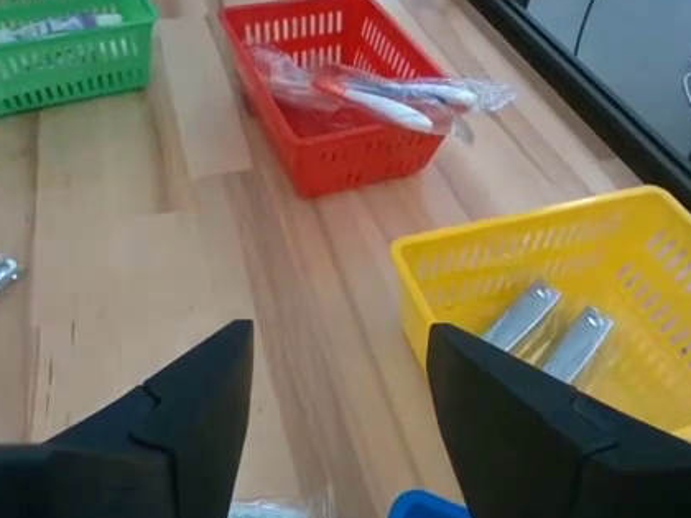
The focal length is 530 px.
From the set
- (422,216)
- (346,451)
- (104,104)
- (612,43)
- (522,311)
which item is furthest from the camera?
(612,43)

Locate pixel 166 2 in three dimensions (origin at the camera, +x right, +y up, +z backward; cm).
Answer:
(-16.2, 23.3, -46.7)

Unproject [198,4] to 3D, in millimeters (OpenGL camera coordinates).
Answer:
(-134, 233, -472)

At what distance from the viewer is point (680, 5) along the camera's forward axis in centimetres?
250.9

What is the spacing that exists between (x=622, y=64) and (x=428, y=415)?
7.564ft

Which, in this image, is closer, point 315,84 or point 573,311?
point 573,311

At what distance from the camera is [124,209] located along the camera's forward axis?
1.016 feet

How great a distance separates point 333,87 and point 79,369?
0.690ft

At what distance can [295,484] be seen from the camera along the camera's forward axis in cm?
22.5

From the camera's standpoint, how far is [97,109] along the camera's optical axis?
1.198ft

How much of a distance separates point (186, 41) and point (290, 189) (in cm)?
19.2

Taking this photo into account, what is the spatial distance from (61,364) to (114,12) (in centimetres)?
30.7

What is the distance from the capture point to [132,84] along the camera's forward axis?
37.4cm

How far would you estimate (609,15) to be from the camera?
239.4cm

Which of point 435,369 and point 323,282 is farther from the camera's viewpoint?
point 323,282

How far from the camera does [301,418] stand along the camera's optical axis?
243 millimetres

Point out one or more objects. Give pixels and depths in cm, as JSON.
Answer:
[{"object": "yellow basket", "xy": [677, 346], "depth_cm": 27.7}, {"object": "red basket", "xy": [359, 160], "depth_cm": 31.3}]

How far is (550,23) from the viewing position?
7.565ft
